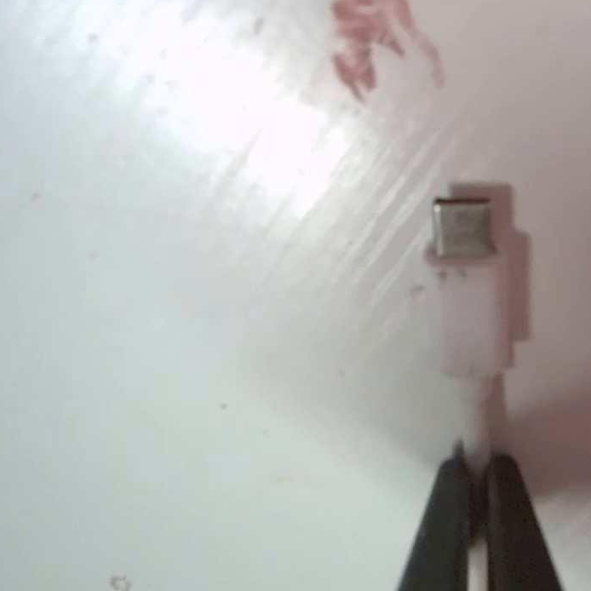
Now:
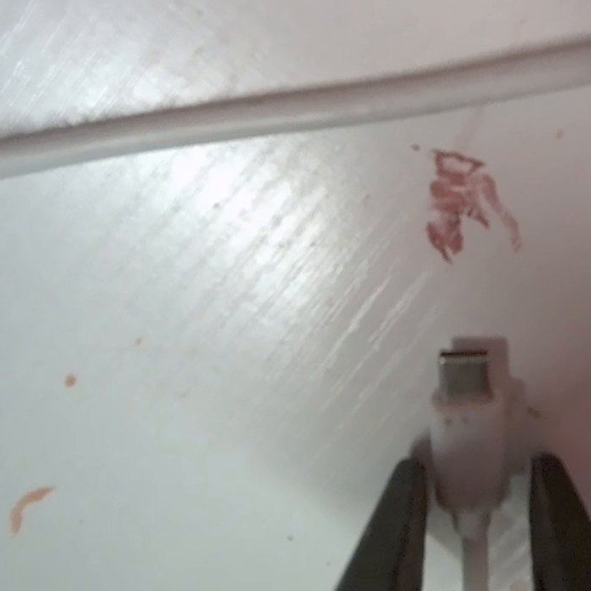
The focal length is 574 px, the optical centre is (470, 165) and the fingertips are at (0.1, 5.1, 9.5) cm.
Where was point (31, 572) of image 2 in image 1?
out of view
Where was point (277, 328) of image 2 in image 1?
[180, 180]
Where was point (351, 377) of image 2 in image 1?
[269, 235]
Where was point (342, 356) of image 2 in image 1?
[256, 211]
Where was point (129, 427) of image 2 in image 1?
[43, 289]
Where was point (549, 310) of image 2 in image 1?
[485, 157]
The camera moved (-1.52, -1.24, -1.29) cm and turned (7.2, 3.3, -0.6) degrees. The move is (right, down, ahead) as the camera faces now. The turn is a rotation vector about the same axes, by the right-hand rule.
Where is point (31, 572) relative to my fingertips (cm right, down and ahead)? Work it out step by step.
In image 1: out of view, so can't triangulate
Depth by eye: about 10.3 cm
Right of the camera: about -7.9 cm
Down from the camera: about 6.8 cm
From the fingertips = (right, down, depth) - fingertips = (-7.9, 6.8, 10.3) - (0.1, 5.1, 9.5) = (-8.0, 1.7, 0.8) cm
Would closing now pinch that exact spot? no
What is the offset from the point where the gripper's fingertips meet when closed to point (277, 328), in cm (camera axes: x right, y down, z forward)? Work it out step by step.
In image 1: (180, 180)
Lens distortion: small
With the camera's turn undone = (180, 180) rotated by (-7.2, -3.3, 0.6) degrees = (133, 251)
Parallax in x = 133 - 277 = -144 px
Pixels from centre = 133 - 470 = -337 px
Depth = (focal length * move right - pixels from centre * move ahead) / parallax = (574 * (-1.52) - (-337) * (-1.29)) / (-144) = (-872.48 - 434.73) / (-144) = -1307.21 / (-144) = 9.1 cm
Right of the camera: about -3.1 cm
Down from the camera: about 2.4 cm
From the fingertips = (right, down, depth) - fingertips = (-3.1, 2.4, 9.1) - (0.1, 5.1, 9.5) = (-3.2, -2.7, -0.4) cm
Would closing now pinch that exact spot? no
